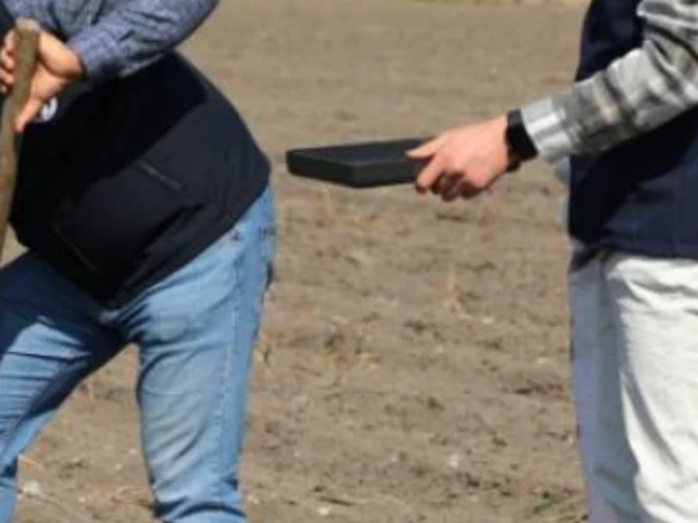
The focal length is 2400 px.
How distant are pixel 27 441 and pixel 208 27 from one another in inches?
538

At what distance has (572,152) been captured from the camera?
11.7 feet

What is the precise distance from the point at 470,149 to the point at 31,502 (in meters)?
2.54

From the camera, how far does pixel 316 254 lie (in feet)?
28.5

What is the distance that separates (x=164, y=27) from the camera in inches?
153

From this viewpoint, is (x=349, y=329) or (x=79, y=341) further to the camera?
(x=349, y=329)

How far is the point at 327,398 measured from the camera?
265 inches

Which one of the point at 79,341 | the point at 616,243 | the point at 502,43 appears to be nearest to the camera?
the point at 616,243

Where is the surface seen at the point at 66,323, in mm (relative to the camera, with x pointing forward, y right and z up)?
(4370, -517, -114)

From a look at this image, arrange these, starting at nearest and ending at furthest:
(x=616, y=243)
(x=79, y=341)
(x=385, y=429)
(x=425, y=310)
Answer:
(x=616, y=243), (x=79, y=341), (x=385, y=429), (x=425, y=310)

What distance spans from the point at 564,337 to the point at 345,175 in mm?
3830

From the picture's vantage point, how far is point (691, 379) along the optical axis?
3618 mm

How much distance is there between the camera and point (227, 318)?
13.7 ft

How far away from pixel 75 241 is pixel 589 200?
96cm

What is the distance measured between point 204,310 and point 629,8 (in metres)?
1.01

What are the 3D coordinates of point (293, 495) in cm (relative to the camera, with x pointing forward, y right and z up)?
(587, -14, -57)

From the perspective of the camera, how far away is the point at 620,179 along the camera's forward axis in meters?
3.64

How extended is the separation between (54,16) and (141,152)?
0.28 metres

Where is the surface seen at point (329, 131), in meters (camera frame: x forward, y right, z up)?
(11.99, -0.10, 0.65)

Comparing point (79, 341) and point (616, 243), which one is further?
point (79, 341)

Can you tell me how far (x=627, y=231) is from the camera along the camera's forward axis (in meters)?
3.62

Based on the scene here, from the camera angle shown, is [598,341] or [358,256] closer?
[598,341]

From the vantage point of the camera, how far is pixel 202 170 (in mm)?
4140
